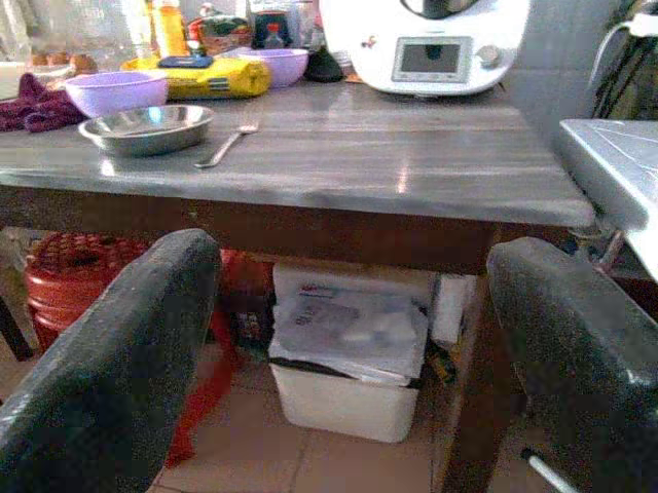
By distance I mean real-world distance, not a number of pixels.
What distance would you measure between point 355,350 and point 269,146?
0.469 meters

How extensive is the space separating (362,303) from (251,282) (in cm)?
33.1

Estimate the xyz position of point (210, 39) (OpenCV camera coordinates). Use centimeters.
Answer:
(-24.1, -41.2, 85.4)

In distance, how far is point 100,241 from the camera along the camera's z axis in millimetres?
819

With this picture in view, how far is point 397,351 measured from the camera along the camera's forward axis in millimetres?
804

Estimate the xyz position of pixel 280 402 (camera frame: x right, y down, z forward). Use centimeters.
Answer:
(-11.6, 39.4, 101.6)

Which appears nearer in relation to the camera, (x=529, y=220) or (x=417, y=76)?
(x=529, y=220)

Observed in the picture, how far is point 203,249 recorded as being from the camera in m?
0.091

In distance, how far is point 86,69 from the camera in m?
0.948

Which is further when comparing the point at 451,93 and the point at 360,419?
the point at 360,419

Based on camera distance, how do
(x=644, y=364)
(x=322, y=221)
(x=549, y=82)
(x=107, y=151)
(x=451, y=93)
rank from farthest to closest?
(x=549, y=82), (x=451, y=93), (x=107, y=151), (x=322, y=221), (x=644, y=364)

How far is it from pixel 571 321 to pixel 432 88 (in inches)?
25.75

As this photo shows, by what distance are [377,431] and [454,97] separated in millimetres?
696

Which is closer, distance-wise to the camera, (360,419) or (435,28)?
(435,28)

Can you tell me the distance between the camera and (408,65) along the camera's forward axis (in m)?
0.674

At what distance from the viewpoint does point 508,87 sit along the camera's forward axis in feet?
2.954

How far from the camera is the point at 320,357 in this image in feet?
2.659

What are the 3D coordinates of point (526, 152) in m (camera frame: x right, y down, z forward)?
(0.220, -0.097, 0.460)

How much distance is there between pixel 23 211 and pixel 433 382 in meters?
0.928

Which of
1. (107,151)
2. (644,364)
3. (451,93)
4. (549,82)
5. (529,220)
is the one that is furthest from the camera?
(549,82)

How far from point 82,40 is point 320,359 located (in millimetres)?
951

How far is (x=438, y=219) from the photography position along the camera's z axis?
0.379 metres

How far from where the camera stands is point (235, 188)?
1.310 feet
